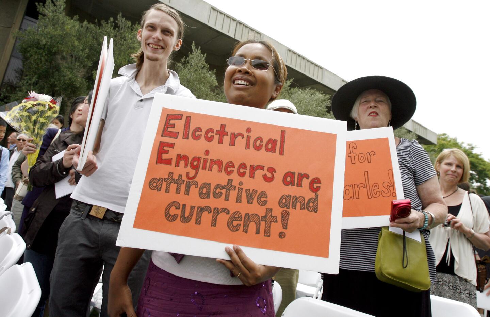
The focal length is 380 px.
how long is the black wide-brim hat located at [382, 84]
approximately 1.3 feet
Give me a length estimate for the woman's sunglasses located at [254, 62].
approximately 0.5 feet
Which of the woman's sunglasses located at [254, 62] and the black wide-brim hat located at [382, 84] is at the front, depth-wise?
the woman's sunglasses
